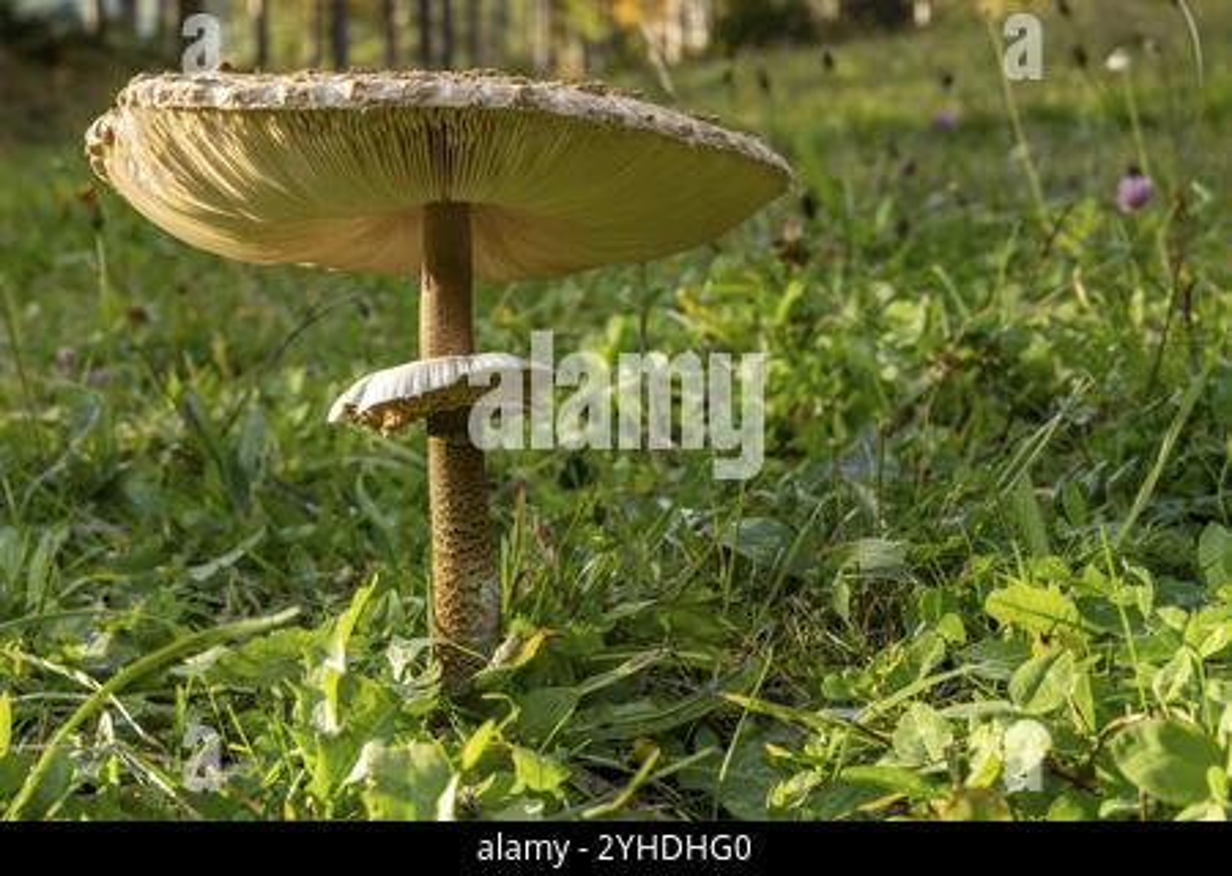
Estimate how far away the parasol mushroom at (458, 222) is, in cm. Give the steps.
Edge pixels: (91, 169), (790, 169)
Actual size ≈ 18.3 cm
Size in pixels = 790 − 91 = 699 px
Focal length ≈ 2360 px
Distance = focal length × actual size / size in pixels = 2360 × 18.3 / 699 = 61.8 cm
